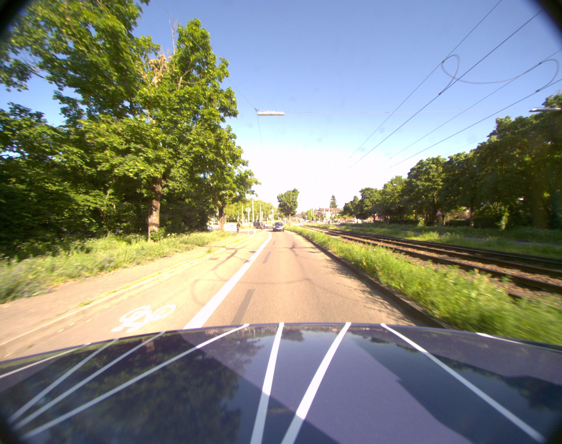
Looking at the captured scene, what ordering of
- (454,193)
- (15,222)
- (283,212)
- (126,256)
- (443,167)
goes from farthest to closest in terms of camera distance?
(283,212) → (443,167) → (454,193) → (15,222) → (126,256)

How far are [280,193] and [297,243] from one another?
2899cm

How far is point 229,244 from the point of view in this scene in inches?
555

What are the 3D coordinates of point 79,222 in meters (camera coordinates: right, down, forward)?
(-10.91, -0.07, 10.65)

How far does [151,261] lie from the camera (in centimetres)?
764

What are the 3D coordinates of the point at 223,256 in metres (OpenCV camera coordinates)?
(-3.01, 1.65, 10.12)

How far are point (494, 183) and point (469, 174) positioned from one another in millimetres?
6554

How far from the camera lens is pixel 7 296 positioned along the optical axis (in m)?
3.67

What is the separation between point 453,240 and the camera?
1238 cm

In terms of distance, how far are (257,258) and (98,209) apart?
31.1 ft

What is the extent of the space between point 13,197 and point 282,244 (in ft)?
42.8

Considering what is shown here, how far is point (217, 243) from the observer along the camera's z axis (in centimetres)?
1462

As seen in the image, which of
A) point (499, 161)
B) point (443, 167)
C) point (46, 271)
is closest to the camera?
point (46, 271)

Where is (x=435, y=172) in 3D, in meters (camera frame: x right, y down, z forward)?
(27.07, -9.14, 34.77)

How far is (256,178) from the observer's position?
22.9m

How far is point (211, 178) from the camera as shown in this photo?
759 inches

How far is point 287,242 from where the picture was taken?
1581 centimetres

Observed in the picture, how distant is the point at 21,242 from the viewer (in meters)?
8.67

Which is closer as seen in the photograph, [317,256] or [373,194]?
[317,256]

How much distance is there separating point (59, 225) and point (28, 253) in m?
3.01

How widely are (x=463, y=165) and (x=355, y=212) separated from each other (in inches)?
1812

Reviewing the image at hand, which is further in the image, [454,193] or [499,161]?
[454,193]
